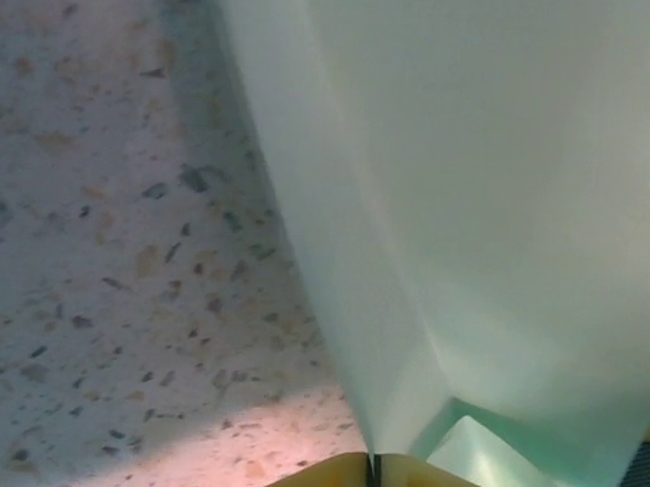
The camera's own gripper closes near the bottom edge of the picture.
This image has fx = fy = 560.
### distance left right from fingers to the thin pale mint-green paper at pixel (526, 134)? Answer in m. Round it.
right by 0.03 metres

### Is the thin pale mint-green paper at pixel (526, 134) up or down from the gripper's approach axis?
up

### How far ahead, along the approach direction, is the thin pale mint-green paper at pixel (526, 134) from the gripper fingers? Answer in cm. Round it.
5 centimetres

